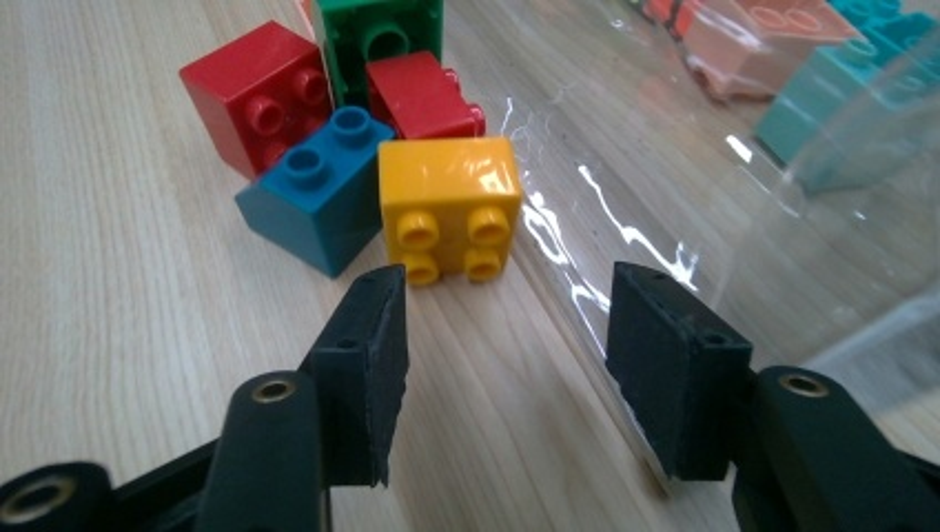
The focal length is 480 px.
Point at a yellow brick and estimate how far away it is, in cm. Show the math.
Pixel: (448, 205)
Edges: (382, 214), (520, 208)
Size in pixels = √((520 − 382)² + (214 − 208)²) = 138 px
Physical size ≈ 3.1 cm
Depth = focal length × physical size ÷ size in pixels = 480 × 3.1 ÷ 138 = 10.8 cm
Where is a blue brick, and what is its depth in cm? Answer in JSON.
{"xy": [315, 200], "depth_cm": 10.8}
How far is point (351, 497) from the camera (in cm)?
10.2
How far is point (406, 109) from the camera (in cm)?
12.0
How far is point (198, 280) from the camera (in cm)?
12.6
